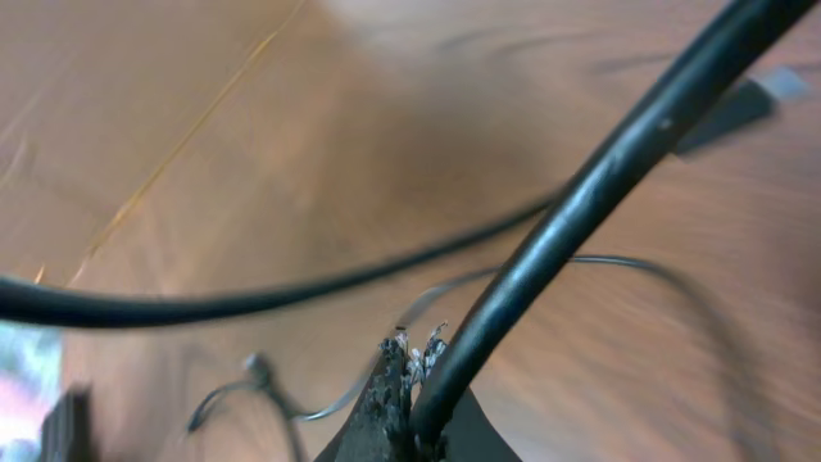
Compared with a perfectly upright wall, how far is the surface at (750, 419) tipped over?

89 deg

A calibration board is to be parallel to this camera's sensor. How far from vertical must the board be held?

46 deg

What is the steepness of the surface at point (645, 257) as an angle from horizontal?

0 deg

